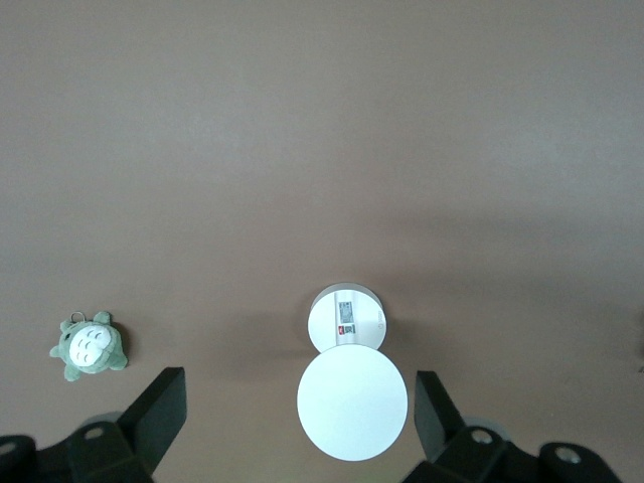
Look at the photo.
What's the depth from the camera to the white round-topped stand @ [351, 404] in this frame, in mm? 412 millimeters
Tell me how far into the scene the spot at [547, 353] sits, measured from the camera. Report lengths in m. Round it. 0.62 meters
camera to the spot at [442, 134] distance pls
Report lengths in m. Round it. 0.56 meters
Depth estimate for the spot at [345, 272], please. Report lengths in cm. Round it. 60 centimeters
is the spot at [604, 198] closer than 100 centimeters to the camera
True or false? true
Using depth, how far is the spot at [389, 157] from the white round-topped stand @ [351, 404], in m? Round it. 0.34 meters
